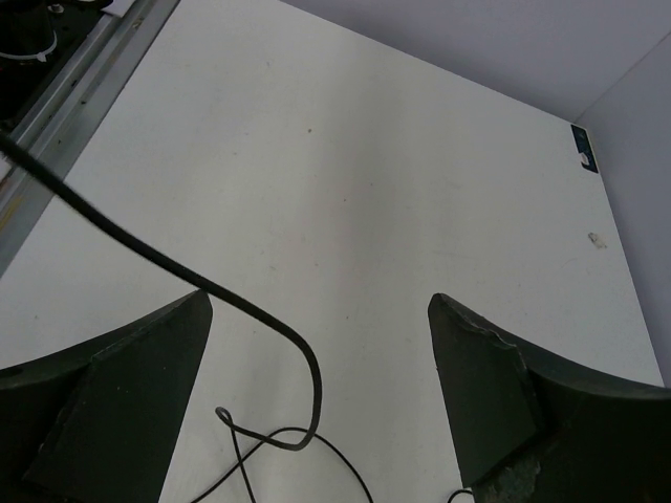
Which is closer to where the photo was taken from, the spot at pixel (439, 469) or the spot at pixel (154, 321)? the spot at pixel (154, 321)
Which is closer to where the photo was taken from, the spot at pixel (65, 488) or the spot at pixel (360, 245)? the spot at pixel (65, 488)
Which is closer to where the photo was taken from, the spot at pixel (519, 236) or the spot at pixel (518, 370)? the spot at pixel (518, 370)
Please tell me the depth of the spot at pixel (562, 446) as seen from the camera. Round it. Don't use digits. six centimetres
